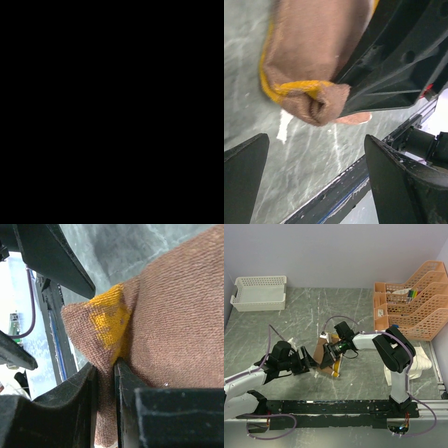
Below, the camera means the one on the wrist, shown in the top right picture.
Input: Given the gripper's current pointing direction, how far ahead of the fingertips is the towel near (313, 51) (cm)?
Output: 6.2 cm.
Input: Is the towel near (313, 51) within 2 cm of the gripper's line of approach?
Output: No.
